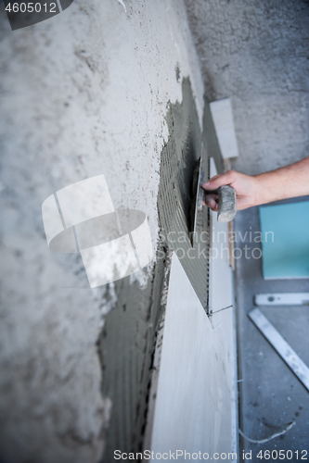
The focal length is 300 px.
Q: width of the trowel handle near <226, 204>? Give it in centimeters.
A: 3.8
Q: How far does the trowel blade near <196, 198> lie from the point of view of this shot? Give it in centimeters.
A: 66.4
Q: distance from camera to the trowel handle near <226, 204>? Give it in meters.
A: 0.675
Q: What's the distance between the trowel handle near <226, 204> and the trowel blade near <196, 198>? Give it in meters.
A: 0.072
